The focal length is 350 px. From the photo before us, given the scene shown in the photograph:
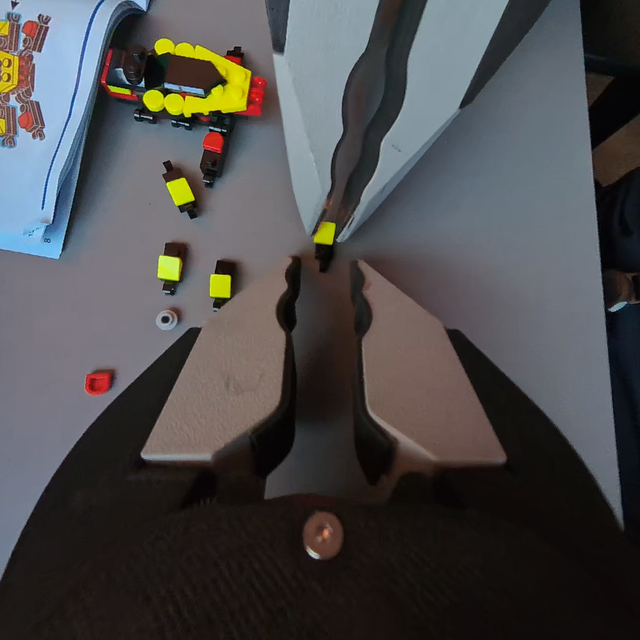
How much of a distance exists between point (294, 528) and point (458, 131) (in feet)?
0.662

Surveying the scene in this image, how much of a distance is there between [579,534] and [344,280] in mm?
118

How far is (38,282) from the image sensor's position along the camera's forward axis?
0.136 meters

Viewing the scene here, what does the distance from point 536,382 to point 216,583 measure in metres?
0.165

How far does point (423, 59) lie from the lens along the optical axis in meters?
0.099

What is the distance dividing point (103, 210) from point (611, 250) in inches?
12.79

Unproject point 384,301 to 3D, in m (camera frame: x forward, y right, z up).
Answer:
(0.105, 0.020, 0.006)

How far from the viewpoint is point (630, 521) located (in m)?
0.280

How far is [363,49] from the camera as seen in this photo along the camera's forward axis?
0.312 ft

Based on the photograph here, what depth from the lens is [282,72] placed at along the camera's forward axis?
0.098 m

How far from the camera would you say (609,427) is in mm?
168

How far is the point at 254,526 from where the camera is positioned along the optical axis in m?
0.053

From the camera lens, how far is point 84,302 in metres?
0.137

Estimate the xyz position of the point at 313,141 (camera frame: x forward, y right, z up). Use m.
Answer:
(0.110, -0.002, 0.059)

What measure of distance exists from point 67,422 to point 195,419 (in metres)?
0.089

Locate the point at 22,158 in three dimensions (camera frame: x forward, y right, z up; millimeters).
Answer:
(131, -114, 63)

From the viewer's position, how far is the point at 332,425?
0.481ft

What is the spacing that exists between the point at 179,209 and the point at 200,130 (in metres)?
0.042
